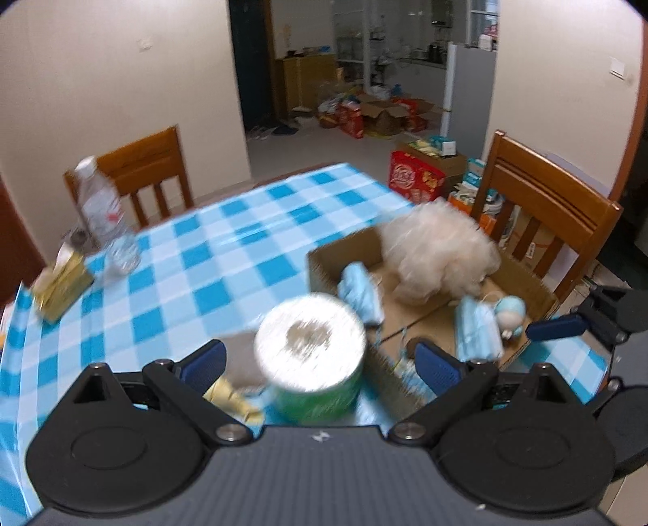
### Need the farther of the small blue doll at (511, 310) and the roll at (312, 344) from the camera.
The small blue doll

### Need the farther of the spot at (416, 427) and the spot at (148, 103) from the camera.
The spot at (148, 103)

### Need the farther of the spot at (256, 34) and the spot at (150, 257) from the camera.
The spot at (256, 34)

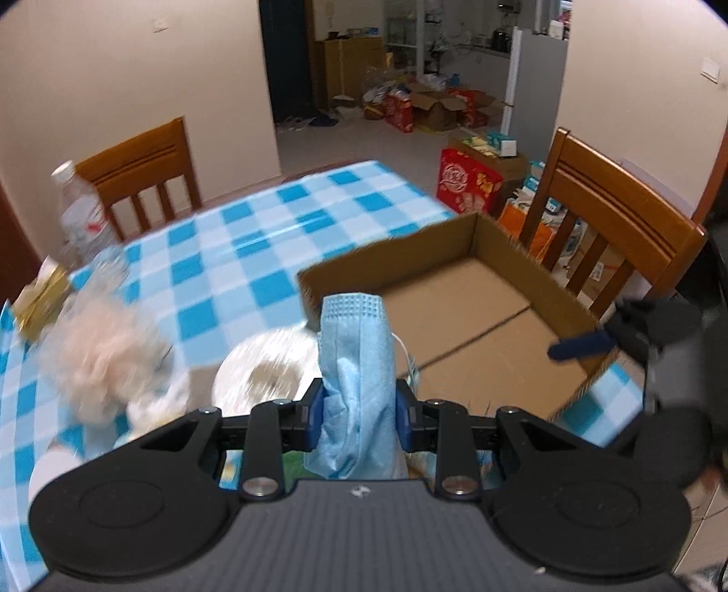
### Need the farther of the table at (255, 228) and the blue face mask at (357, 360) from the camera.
The table

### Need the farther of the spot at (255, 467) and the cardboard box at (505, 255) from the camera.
The cardboard box at (505, 255)

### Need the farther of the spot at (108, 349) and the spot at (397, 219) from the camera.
The spot at (397, 219)

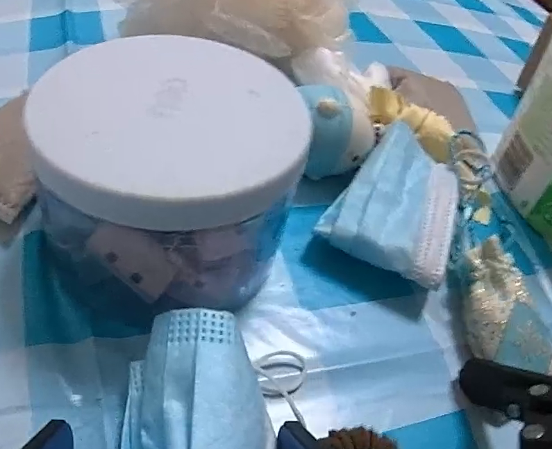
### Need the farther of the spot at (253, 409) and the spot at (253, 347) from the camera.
The spot at (253, 347)

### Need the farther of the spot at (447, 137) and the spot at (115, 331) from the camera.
The spot at (447, 137)

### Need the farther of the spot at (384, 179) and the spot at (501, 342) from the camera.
The spot at (384, 179)

